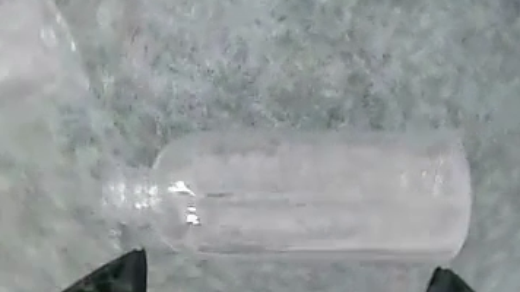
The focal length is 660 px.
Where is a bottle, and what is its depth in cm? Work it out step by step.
Pixel: (222, 191)
Edges: (104, 193), (471, 196)
Apparent span = sqrt((471 - 104)^2 + (196 - 193)^2) = 367 px
True span: about 13.2 cm
Depth = focal length * true span / apparent span = 660 * 13.2 / 367 = 23.7 cm
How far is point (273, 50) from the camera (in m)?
0.221
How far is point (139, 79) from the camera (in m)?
0.224
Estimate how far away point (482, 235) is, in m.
0.242
